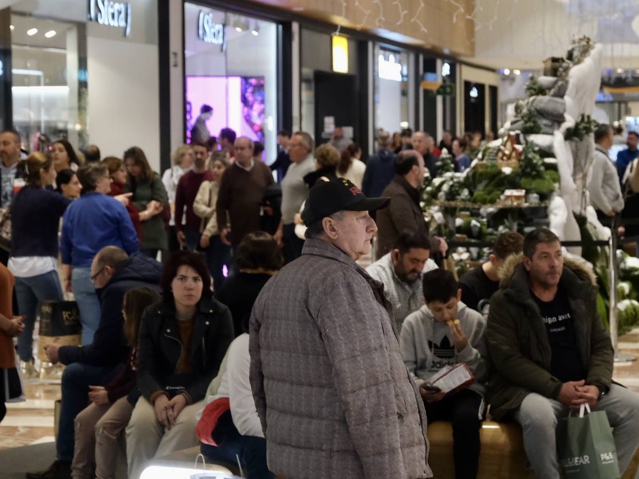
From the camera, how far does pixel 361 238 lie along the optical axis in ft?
10.3

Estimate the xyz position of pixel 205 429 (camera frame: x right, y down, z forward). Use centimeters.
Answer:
(-46, 77, 444)

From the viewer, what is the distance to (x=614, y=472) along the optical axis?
15.2 feet

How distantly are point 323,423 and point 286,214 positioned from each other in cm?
690

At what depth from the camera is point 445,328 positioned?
198 inches

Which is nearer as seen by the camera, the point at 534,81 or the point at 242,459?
the point at 242,459

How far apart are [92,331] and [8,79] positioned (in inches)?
179

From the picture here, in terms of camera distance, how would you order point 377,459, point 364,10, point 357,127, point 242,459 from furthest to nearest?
point 357,127
point 364,10
point 242,459
point 377,459

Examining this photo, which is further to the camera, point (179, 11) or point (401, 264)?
point (179, 11)

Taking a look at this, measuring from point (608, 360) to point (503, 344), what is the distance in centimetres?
50

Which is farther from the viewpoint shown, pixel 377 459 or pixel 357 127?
pixel 357 127

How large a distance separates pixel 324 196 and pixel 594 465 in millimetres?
2199

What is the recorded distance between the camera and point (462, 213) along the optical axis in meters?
9.36

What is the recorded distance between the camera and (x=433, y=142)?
18.5m

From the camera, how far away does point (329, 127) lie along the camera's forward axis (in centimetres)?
2026

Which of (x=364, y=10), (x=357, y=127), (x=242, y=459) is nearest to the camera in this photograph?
(x=242, y=459)

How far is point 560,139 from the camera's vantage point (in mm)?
9956

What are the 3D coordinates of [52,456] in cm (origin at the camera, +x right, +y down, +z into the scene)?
(-147, 119, 604)

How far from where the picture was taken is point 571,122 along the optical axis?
402 inches

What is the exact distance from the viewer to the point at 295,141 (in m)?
9.77

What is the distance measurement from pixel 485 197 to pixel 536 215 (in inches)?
19.8

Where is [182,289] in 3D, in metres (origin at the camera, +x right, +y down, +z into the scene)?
(-0.61, 0.22, 4.93)

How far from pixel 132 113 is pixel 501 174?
6010 millimetres
